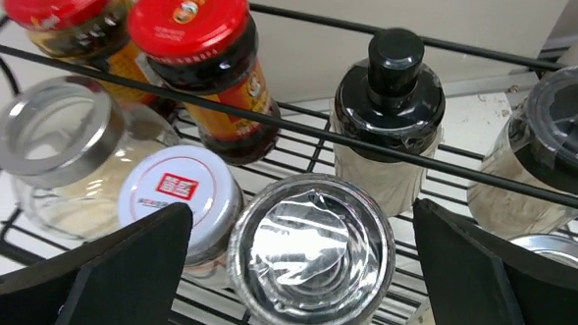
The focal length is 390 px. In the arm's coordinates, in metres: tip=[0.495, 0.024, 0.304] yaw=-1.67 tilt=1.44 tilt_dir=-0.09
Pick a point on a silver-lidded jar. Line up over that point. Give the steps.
Silver-lidded jar: at (311, 260)
Where the gripper would land: (307, 229)
Offset right in the picture ≈ 0.002 m
Offset up in the picture ≈ -0.014 m
Picture right, in the arm's axes = (cos(yaw), sin(yaw)) = (cos(-1.67), sin(-1.67)) = (-0.099, -0.995)
Picture up, in the arm's axes = (-sin(yaw), cos(yaw)) = (0.995, -0.099)
Move = offset right × picture right + offset up × picture up = 0.002 × (-0.099, -0.995) + (-0.014) × (0.995, -0.099) = (-0.014, -0.001) m
Target = tip + move = (0.495, 0.024) + (-0.014, -0.001) = (0.481, 0.023) m
Distance to move = √((-0.014)² + (-0.001)²) = 0.014 m
Lined up before moving (within 0.02 m)? 0.014 < 0.02, so yes
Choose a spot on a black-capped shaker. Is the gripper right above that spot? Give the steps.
Black-capped shaker: at (390, 112)
Where the gripper would land: (307, 229)
Offset right in the picture ≈ 0.041 m
Offset up in the picture ≈ 0.058 m
Picture right, in the arm's axes = (cos(yaw), sin(yaw)) = (cos(-1.67), sin(-1.67)) = (-0.099, -0.995)
Picture up, in the arm's axes = (-sin(yaw), cos(yaw)) = (0.995, -0.099)
Move = offset right × picture right + offset up × picture up = 0.041 × (-0.099, -0.995) + 0.058 × (0.995, -0.099) = (0.054, -0.047) m
Target = tip + move = (0.495, 0.024) + (0.054, -0.047) = (0.549, -0.023) m
Distance to move = √(0.054² + (-0.047)²) = 0.072 m
Lined up (within 0.02 m)? 0.072 ≥ 0.02, so no
